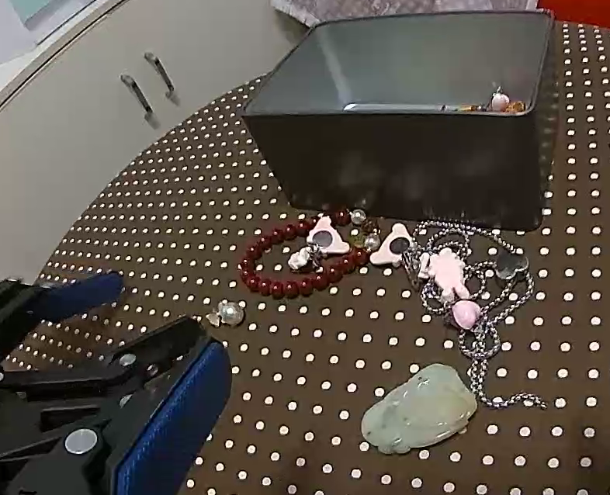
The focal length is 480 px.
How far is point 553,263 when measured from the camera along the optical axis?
0.617 ft

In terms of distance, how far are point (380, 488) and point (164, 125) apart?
877 millimetres

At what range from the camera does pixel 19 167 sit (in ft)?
2.247

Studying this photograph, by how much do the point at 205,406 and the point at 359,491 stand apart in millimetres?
89

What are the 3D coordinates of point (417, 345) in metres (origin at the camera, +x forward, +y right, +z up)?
(0.192, 0.045, -0.041)

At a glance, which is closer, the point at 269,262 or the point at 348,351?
the point at 348,351

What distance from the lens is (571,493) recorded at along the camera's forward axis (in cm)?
13.0

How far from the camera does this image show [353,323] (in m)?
0.212

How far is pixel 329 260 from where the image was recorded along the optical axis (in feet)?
0.786

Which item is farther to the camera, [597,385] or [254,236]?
[254,236]

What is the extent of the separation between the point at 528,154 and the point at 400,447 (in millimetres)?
123

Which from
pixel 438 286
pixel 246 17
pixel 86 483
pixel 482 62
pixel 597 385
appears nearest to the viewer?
pixel 86 483

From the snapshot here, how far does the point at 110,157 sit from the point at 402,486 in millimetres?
817

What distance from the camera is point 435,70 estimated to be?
0.261 m

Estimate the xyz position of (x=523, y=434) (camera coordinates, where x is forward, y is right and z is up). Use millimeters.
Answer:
(151, 75, -70)

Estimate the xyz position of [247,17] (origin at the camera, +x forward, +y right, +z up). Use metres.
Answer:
(1.011, -0.154, 0.516)

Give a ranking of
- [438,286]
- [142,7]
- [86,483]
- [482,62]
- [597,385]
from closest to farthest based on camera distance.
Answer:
[86,483]
[597,385]
[438,286]
[482,62]
[142,7]

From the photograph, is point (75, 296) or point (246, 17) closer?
point (75, 296)

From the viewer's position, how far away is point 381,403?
17.5cm

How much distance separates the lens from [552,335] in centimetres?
16.9

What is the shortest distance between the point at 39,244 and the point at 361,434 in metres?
0.741

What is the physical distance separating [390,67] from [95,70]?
2.228ft

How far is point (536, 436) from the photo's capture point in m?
0.148
